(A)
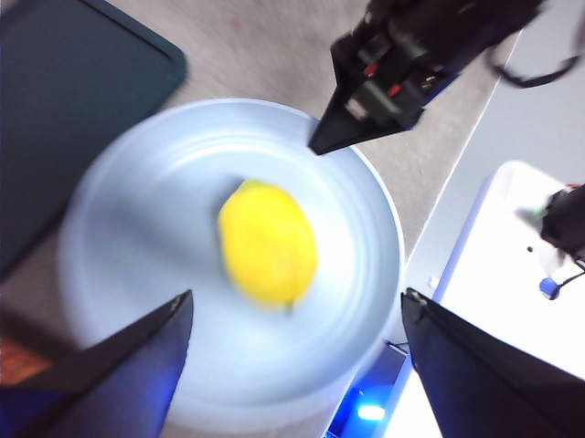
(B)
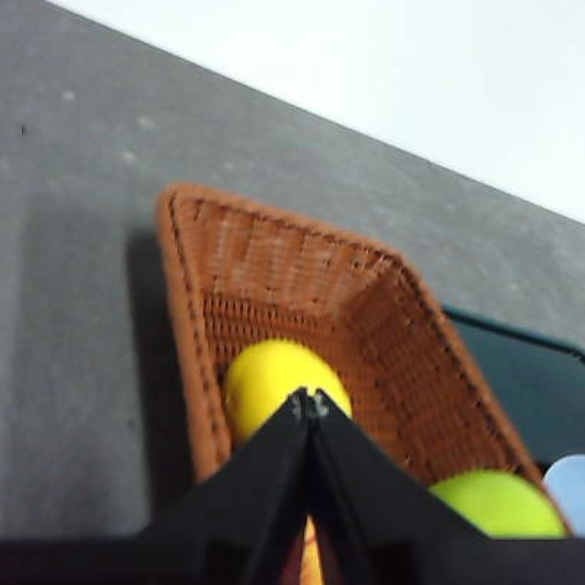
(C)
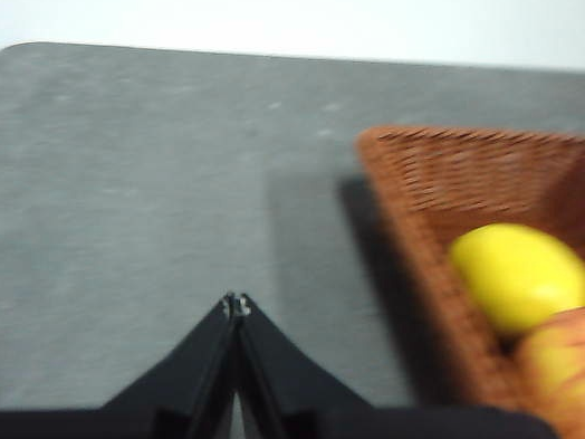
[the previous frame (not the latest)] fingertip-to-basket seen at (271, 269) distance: 31 centimeters
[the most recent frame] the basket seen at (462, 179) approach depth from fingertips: 26 centimeters
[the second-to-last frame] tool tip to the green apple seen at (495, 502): 19 centimeters
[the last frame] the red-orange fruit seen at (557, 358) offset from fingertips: 12 centimeters right / 5 centimeters down / 5 centimeters forward
